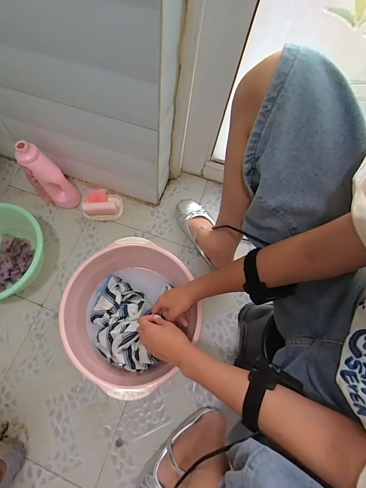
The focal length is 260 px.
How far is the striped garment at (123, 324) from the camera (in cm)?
61.9
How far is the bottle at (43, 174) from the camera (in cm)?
71.9
